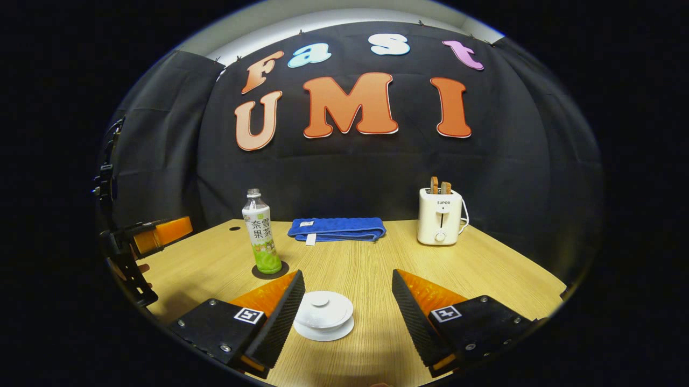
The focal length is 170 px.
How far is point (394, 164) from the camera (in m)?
0.640
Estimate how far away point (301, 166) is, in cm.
70.9
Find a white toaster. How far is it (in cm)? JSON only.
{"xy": [440, 216], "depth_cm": 42.5}
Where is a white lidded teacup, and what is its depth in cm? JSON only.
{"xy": [323, 314], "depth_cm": 17.0}
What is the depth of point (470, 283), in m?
0.236
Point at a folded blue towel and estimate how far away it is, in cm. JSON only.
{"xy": [336, 227], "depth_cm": 59.2}
